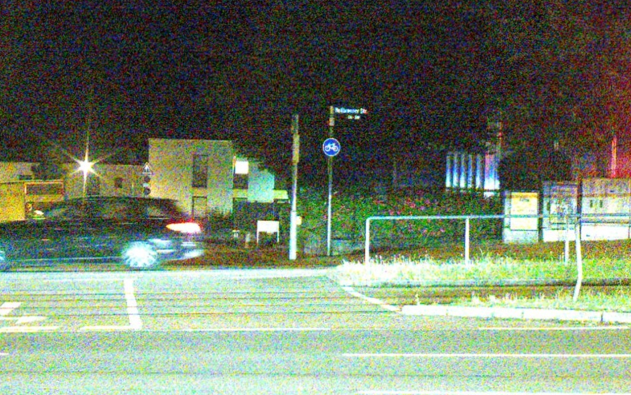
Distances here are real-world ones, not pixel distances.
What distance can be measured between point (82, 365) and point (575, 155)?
4329 centimetres

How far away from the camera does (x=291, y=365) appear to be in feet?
63.5

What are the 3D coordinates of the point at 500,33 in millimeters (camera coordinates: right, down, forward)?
(4762, -4199, 59335)

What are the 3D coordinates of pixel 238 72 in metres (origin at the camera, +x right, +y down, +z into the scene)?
(-2.67, -4.30, 79.70)

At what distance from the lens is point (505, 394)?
17.0m

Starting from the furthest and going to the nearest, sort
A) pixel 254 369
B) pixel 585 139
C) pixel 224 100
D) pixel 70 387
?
pixel 224 100 > pixel 585 139 > pixel 254 369 > pixel 70 387

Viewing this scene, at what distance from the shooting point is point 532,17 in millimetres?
52016

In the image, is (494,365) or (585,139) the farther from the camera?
(585,139)

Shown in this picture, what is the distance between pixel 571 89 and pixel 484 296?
22.2m

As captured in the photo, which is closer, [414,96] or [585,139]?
[585,139]

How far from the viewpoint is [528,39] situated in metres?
51.5

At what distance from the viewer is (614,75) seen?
54625 millimetres

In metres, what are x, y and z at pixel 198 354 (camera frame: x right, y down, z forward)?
(-1.05, 1.40, 20.56)

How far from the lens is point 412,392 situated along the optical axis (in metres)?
17.3

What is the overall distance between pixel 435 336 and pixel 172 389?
5.62m

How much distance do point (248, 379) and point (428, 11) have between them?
41.0 m

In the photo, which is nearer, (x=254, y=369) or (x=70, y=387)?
(x=70, y=387)

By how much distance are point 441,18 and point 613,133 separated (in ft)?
27.1

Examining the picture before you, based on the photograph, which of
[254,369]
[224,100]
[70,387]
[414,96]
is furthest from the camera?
[224,100]

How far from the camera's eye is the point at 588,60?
54.3 metres

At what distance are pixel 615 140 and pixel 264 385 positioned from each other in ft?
123

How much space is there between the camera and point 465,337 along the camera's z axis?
73.2 ft

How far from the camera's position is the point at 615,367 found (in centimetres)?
1938
